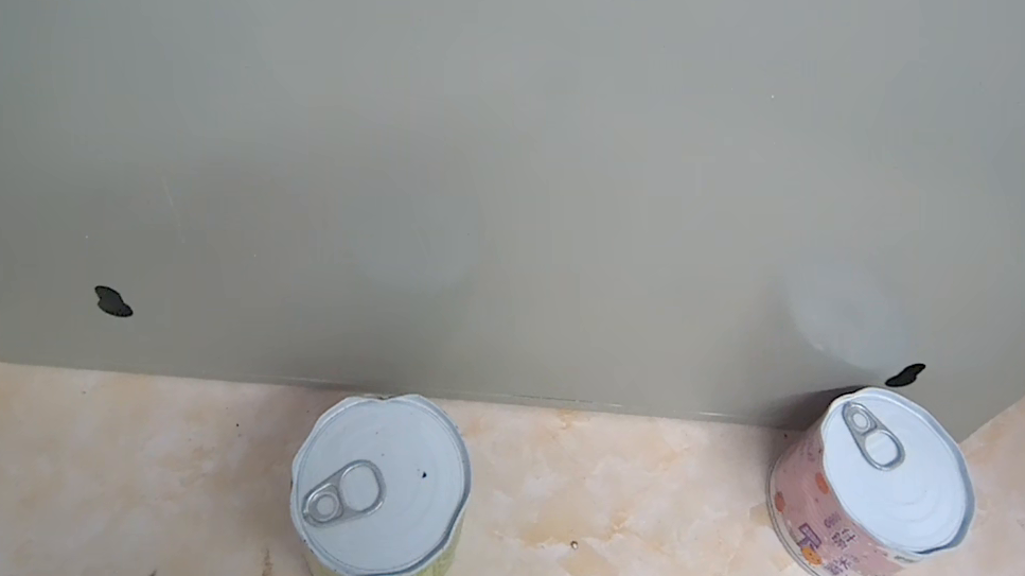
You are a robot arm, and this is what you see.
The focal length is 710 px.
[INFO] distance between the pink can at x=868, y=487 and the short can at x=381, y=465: 22.2cm
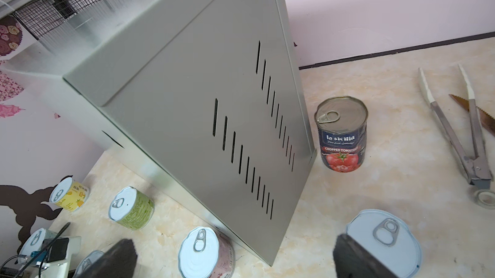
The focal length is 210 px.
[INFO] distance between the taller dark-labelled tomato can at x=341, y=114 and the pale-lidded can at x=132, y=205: 43.9cm
